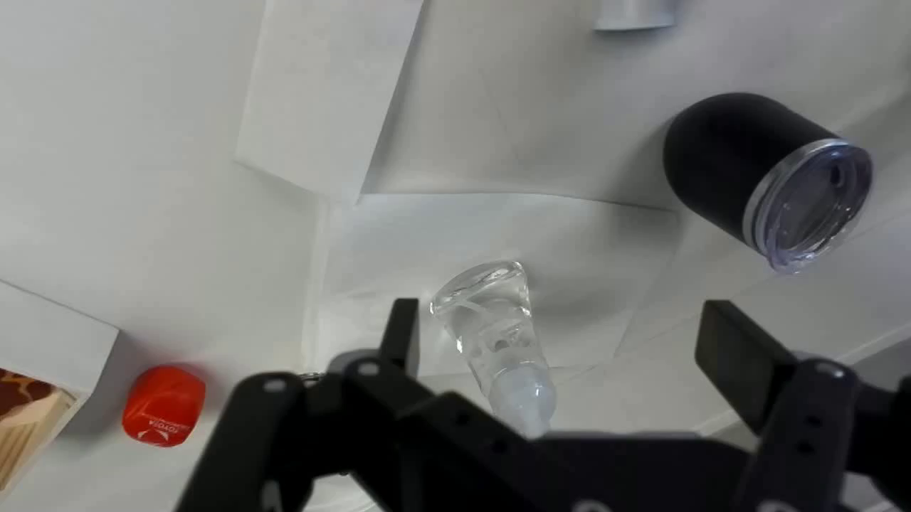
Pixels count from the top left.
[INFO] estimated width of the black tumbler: 88 mm
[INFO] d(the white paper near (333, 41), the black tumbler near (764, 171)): 267 mm
